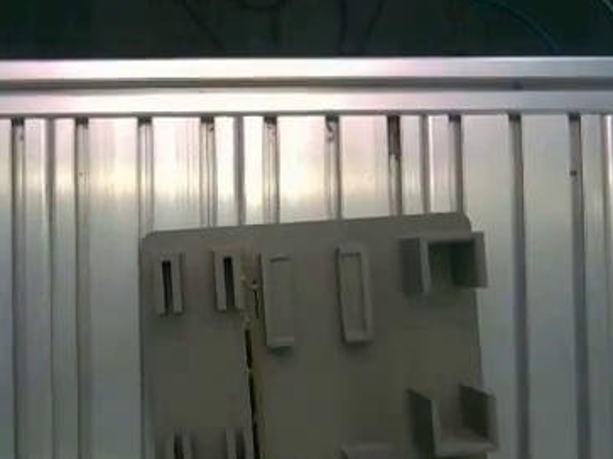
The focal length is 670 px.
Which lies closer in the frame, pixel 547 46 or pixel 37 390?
pixel 37 390

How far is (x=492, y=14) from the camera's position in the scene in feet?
4.427

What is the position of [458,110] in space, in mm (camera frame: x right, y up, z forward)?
(96, 76, 447)

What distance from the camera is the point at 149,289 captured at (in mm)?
403

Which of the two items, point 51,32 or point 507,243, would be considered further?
point 51,32

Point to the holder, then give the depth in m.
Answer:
(362, 372), 0.418 m

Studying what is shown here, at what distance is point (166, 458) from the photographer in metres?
0.379

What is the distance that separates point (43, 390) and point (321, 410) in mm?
173

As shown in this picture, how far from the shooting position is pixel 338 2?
1.298 metres

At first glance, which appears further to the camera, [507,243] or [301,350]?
[507,243]

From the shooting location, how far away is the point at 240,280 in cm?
39.2

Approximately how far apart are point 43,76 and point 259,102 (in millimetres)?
137

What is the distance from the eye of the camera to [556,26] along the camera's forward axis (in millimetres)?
1371

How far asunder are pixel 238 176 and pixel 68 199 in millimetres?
108

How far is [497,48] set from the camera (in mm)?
1347

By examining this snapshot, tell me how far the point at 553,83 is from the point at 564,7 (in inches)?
40.69

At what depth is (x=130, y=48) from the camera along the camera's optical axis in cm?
122.9

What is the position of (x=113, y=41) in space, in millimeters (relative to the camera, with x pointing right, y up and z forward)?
(-360, 352, 1225)
